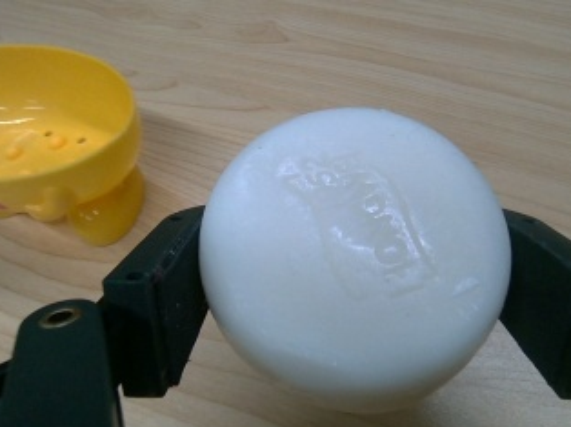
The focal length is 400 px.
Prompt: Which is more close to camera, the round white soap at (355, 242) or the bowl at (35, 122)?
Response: round white soap

